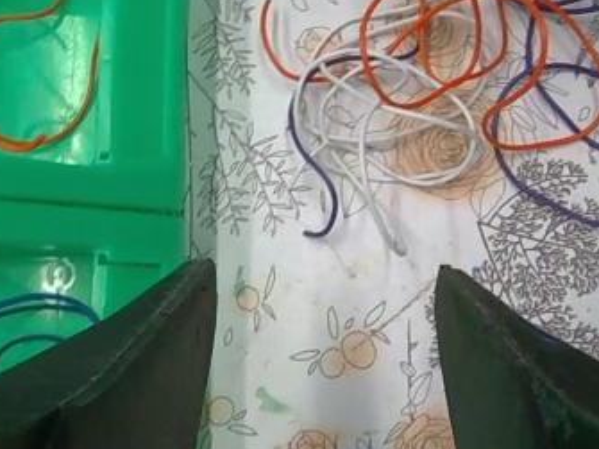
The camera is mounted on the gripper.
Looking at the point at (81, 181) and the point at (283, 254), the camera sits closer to the point at (81, 181).
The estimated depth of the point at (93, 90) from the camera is 10.1 in.
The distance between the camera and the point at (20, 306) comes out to 9.9 in.
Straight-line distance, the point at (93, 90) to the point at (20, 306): 3.2 in.
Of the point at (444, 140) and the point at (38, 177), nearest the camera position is the point at (38, 177).
